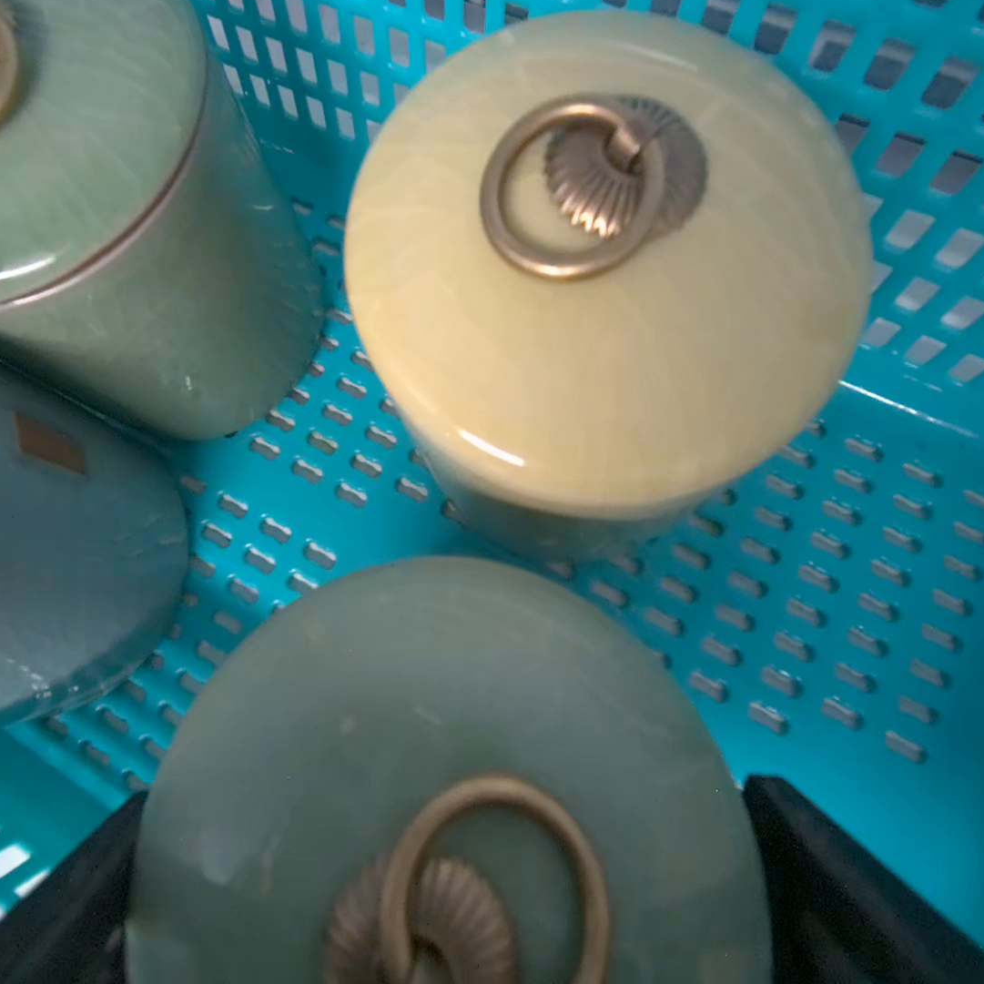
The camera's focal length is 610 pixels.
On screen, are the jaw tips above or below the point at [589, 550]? below
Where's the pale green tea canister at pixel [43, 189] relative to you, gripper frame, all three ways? left 2.7 inches, up 3.1 inches, forward 1.9 inches
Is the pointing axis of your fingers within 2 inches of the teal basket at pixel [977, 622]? no
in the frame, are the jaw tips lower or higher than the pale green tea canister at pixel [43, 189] lower
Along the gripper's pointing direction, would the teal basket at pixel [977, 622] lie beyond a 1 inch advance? yes
